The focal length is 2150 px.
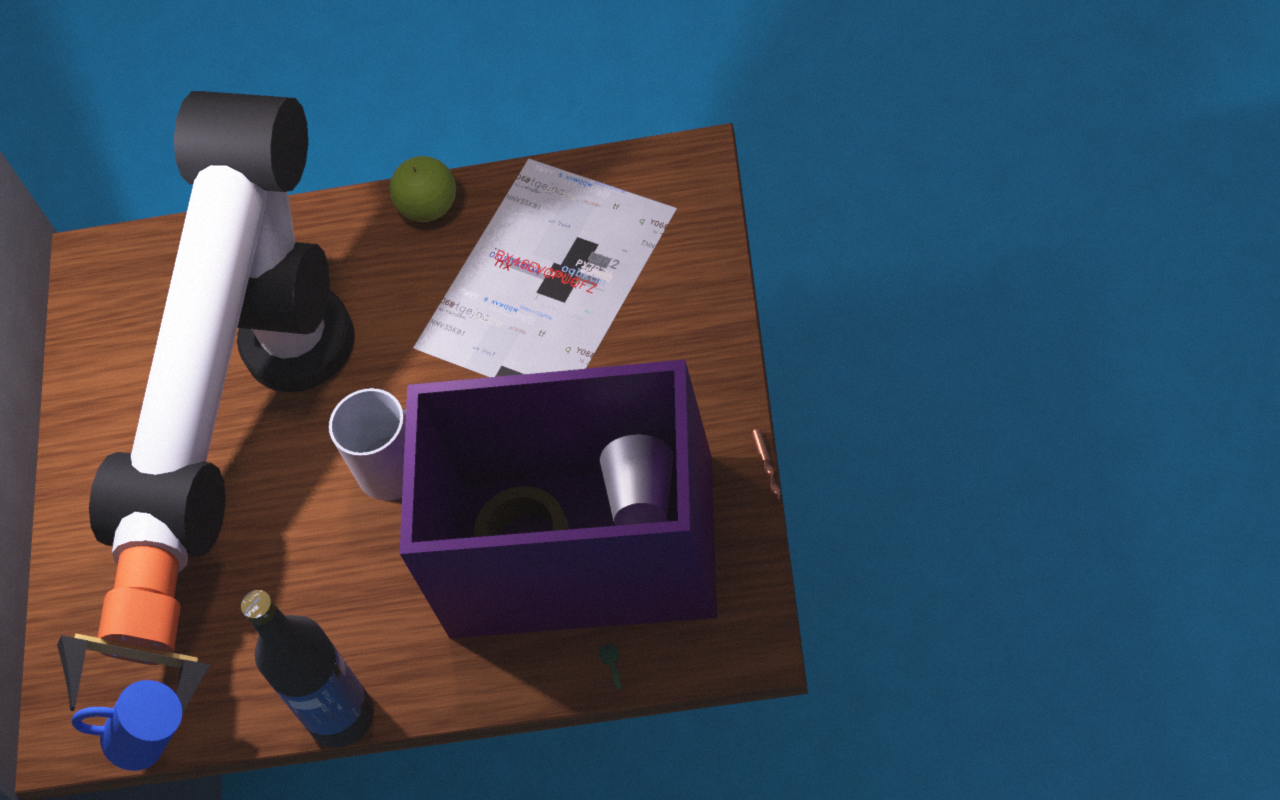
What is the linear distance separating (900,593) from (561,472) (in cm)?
80.9

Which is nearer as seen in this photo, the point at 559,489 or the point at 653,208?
the point at 559,489

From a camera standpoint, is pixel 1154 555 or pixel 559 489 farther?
pixel 1154 555

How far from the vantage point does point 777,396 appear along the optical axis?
10.746 ft

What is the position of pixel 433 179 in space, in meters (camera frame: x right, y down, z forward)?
(-0.252, -0.269, 2.618)

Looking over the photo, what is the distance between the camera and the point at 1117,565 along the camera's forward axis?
3.054m

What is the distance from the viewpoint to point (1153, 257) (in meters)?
3.292

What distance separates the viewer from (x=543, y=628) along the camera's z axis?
236.8 cm

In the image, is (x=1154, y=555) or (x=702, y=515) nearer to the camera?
(x=702, y=515)

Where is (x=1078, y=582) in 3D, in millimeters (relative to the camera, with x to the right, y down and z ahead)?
(622, 259, 3051)

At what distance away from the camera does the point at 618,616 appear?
2.342 metres

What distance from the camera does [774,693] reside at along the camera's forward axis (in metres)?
2.311

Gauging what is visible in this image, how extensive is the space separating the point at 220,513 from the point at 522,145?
1.314 m

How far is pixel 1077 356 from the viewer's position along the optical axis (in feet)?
10.592

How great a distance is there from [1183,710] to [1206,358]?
559mm

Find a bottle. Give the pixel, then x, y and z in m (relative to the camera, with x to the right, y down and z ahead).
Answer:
[308, 673], at (-0.337, 0.278, 2.183)

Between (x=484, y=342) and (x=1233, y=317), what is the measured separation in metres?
1.256

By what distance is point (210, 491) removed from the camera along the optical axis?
94.31 inches
